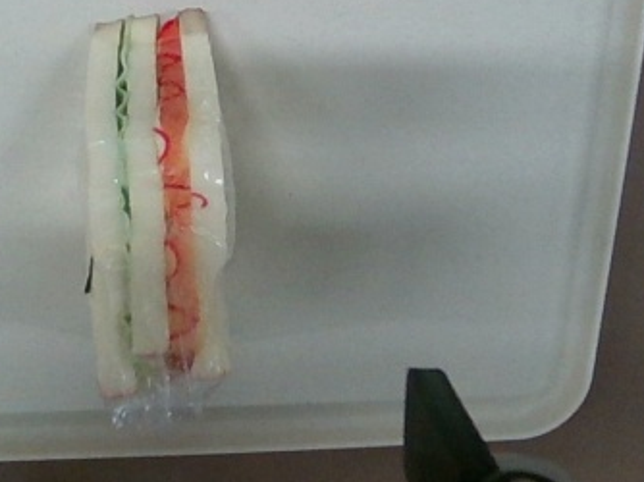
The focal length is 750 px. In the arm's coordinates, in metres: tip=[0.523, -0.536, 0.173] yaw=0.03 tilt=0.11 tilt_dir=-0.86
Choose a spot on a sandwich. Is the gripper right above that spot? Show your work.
Sandwich: at (162, 214)
Where the gripper would land: (189, 217)
Error right in the picture ≈ -0.009 m
Error up in the picture ≈ 0.000 m
Picture right, in the arm's axes = (cos(yaw), sin(yaw)) = (cos(0.03), sin(0.03)) = (1.000, 0.030)
Picture up, in the arm's axes = (-sin(yaw), cos(yaw)) = (-0.030, 1.000)
Move = error right × picture right + error up × picture up = -0.009 × (1.000, 0.030) + 0.000 × (-0.030, 1.000) = (-0.009, 0.000) m
Target = tip + move = (0.523, -0.536) + (-0.009, 0.000) = (0.514, -0.536) m
Length of the move = √((-0.009)² + 0.000²) = 0.009 m
Lined up (within 0.02 m)? 0.009 < 0.02, so yes
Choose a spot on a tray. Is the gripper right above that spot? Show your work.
Tray: at (434, 147)
Where the gripper would land: (189, 217)
Error right in the picture ≈ 0.109 m
Error up in the picture ≈ 0.003 m
Picture right, in the arm's axes = (cos(yaw), sin(yaw)) = (cos(0.03), sin(0.03)) = (1.000, 0.030)
Picture up, in the arm's axes = (-sin(yaw), cos(yaw)) = (-0.030, 1.000)
Move = error right × picture right + error up × picture up = 0.109 × (1.000, 0.030) + 0.003 × (-0.030, 1.000) = (0.109, 0.006) m
Target = tip + move = (0.523, -0.536) + (0.109, 0.006) = (0.632, -0.530) m
Length of the move = √(0.109² + 0.006²) = 0.109 m
Lined up (within 0.02 m)? 0.109 ≥ 0.02, so no
